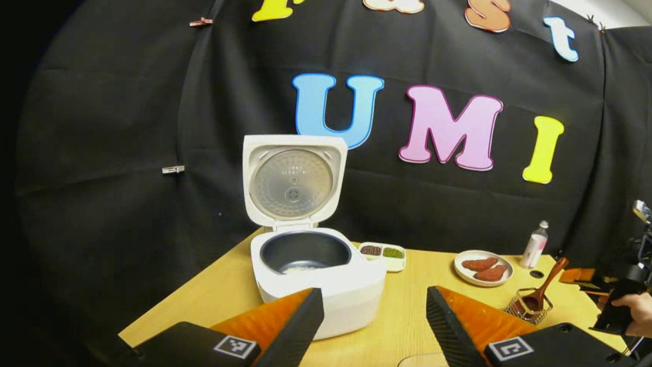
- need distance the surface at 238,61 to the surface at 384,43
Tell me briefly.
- About 590 millimetres, straight-line.
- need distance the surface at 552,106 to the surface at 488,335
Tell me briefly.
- About 1035 millimetres, straight-line.
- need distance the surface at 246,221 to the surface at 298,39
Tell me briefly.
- About 859 millimetres, straight-line.
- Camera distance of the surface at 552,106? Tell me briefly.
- That's 597 millimetres.
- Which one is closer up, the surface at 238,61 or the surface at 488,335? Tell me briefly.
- Closer: the surface at 488,335
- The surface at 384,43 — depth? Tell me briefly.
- 736 millimetres.
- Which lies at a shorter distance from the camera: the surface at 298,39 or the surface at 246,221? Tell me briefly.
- I'd say the surface at 298,39.
